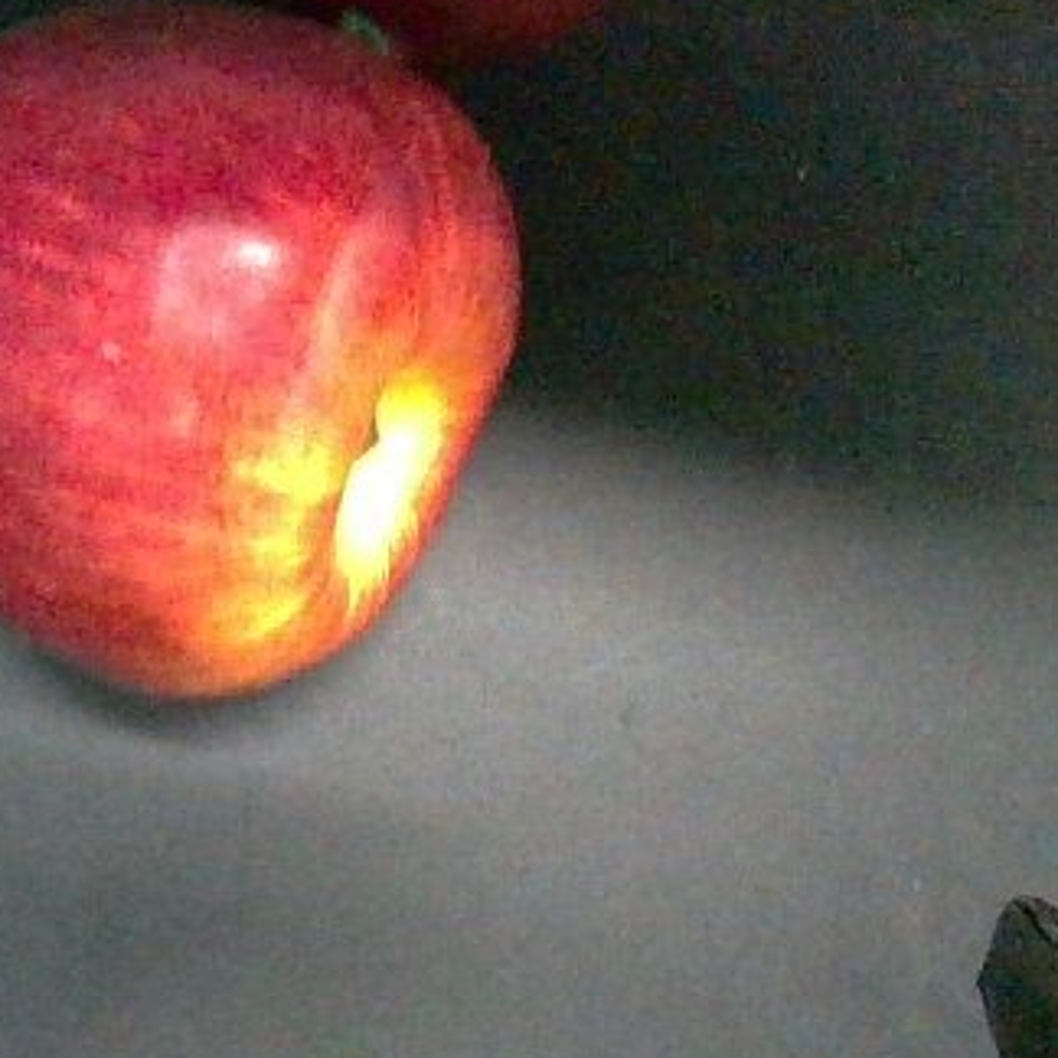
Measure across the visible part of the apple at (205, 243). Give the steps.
Physical size ≈ 7.3 cm
Edges: (15, 624), (314, 25)
Apparent size = √((314 - 15)² + (624 - 25)²) = 669 px
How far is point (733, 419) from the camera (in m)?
0.204
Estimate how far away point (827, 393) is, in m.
0.205
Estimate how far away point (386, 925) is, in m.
0.201
